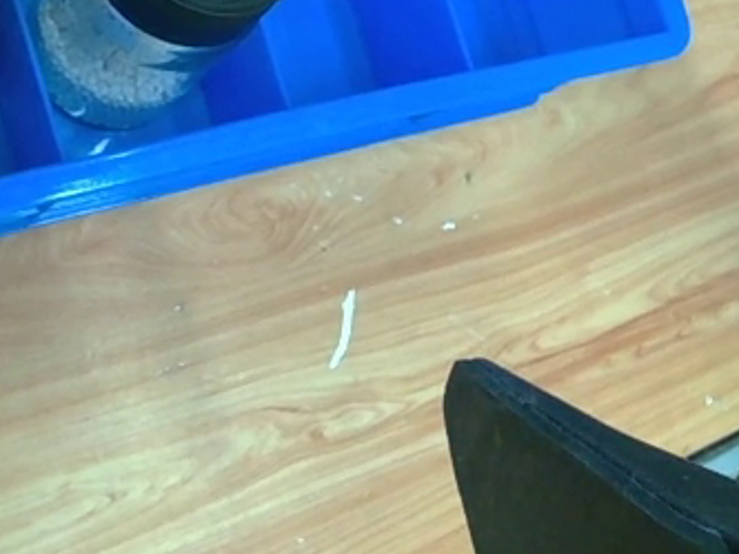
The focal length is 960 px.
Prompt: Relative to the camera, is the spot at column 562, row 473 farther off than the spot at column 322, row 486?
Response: No.

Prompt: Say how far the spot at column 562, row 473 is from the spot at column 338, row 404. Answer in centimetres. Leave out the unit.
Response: 29.1

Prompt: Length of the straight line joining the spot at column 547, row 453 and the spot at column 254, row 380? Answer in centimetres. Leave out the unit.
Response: 27.3

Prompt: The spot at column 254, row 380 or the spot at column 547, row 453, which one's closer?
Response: spot at column 547, row 453

